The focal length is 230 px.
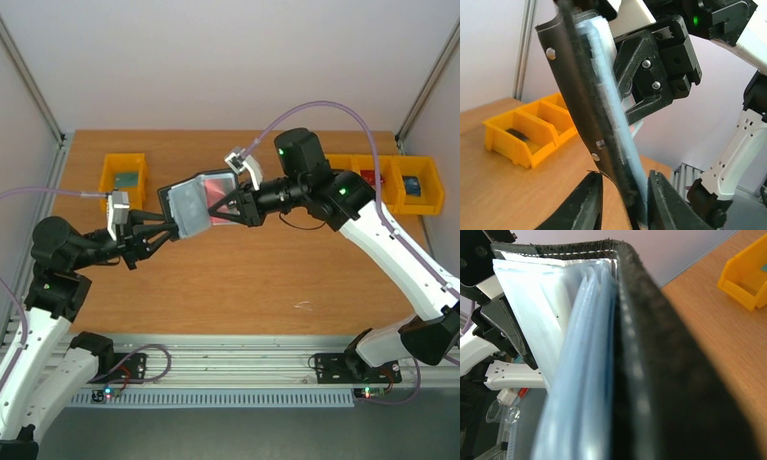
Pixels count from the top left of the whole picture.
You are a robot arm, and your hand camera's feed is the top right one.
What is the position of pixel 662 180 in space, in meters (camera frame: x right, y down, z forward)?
(0.018, 0.024, 0.086)

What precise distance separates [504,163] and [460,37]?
38.4 centimetres

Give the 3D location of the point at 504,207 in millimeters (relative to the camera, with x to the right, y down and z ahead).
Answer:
(-229, 195, 502)

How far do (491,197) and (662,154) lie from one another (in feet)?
1.89

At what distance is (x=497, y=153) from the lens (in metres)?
0.64

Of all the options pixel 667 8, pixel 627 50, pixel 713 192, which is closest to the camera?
pixel 627 50

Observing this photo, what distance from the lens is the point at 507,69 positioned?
0.88 meters

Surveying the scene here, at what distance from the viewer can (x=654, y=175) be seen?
3.53 inches

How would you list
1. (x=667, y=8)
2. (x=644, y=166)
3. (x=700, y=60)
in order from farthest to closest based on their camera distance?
(x=644, y=166) > (x=700, y=60) > (x=667, y=8)

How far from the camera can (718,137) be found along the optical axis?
0.79 meters

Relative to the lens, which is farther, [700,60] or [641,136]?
[641,136]

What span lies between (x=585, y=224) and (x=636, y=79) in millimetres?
140

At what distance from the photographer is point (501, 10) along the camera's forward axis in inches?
29.34

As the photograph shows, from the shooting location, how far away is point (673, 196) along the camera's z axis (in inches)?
2.89

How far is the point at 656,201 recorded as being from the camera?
0.07 m

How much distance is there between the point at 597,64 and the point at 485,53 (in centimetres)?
81.8

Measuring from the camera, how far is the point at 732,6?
24.2cm

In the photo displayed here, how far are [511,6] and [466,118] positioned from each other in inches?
15.85

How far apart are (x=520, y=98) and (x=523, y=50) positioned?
0.675 ft

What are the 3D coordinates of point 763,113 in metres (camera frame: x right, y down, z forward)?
(0.280, -0.003, 0.413)

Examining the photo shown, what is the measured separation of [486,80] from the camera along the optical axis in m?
0.81

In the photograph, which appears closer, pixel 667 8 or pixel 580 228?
pixel 580 228

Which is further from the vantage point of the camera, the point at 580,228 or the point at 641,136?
the point at 641,136
